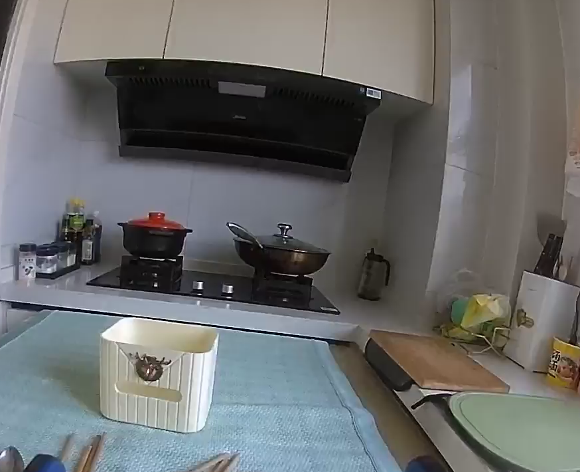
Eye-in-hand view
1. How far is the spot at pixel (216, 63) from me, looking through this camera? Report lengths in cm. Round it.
Around 123 centimeters.
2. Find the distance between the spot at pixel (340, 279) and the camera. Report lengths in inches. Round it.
It's roughly 66 inches from the lens.
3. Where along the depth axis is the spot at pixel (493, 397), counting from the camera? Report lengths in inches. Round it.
25 inches.
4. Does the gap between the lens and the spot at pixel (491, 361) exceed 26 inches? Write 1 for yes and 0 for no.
1
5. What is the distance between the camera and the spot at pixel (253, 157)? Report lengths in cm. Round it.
Around 153 centimeters.
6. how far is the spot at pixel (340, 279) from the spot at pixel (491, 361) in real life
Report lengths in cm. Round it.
Around 83 centimeters, point to point.
